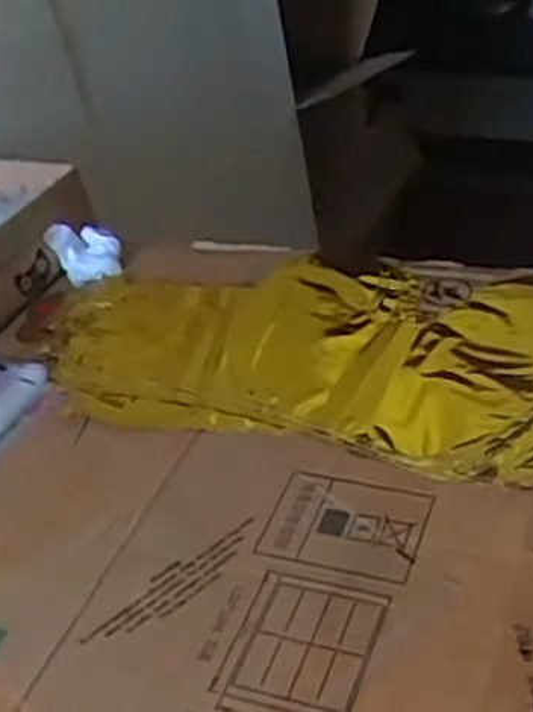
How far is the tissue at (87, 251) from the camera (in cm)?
78.1
